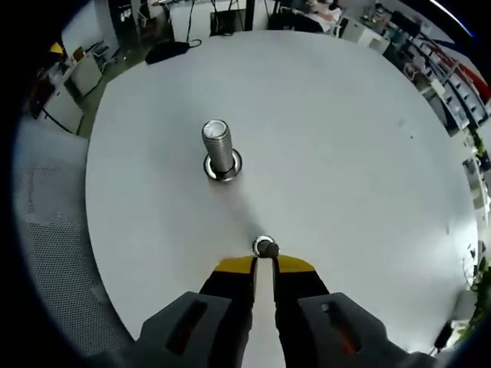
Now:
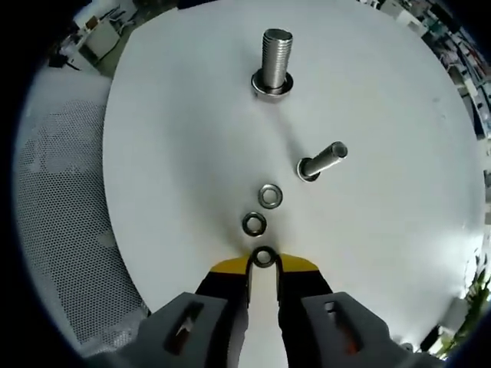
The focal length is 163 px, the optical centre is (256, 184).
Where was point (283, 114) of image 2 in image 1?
[239, 194]
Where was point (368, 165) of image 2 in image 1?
[326, 226]
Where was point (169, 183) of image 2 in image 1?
[149, 260]
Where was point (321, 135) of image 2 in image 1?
[275, 208]
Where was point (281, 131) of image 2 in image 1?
[237, 211]
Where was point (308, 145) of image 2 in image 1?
[262, 221]
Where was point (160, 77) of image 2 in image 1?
[129, 152]
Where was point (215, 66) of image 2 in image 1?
[175, 144]
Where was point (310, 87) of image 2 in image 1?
[263, 158]
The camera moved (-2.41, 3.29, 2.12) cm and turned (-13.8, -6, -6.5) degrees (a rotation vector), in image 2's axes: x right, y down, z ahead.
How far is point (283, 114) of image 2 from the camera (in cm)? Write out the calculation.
Same point in image 1: (239, 194)
Lens distortion: too large to triangulate
Estimated depth ~ 13.4 cm
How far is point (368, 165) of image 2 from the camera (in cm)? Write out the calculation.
Same point in image 1: (326, 226)
Lens distortion: too large to triangulate
Estimated depth ~ 13.0 cm
